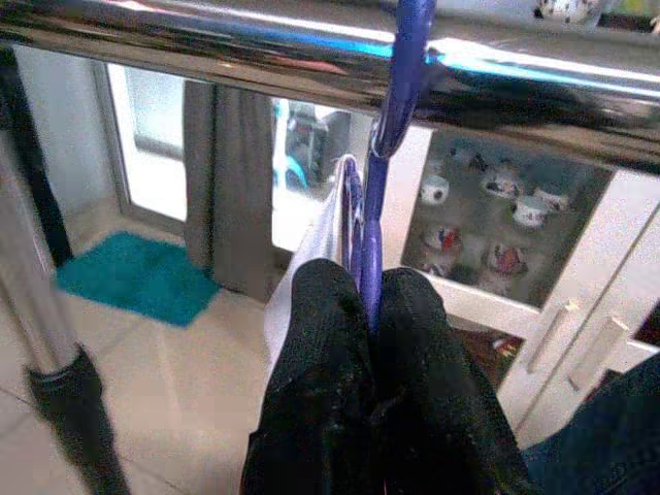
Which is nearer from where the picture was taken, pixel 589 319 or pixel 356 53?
pixel 356 53

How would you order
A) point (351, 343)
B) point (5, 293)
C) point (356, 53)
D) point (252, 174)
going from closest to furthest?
point (351, 343), point (356, 53), point (5, 293), point (252, 174)

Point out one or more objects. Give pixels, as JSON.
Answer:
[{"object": "purple hanger", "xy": [373, 222]}]

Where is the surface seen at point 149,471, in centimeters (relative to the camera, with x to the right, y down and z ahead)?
(-35.6, 45.2, 80.9)

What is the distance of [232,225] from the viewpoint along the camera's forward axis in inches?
40.76

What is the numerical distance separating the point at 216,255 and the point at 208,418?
404 mm

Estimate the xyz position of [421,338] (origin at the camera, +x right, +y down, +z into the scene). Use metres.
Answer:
(0.015, 0.016, 0.069)

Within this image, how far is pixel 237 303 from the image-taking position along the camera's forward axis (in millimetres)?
1173

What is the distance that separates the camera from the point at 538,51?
0.275 ft

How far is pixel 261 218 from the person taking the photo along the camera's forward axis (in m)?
1.006

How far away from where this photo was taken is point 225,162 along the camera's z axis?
95.2cm

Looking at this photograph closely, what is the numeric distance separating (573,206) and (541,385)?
31.8 centimetres

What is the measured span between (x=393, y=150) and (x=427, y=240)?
0.604m

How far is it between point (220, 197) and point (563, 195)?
0.732 metres

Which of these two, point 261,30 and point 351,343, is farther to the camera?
point 261,30

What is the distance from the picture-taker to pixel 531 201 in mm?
621

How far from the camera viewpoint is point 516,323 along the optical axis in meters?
0.667

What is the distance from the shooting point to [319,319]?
70 millimetres
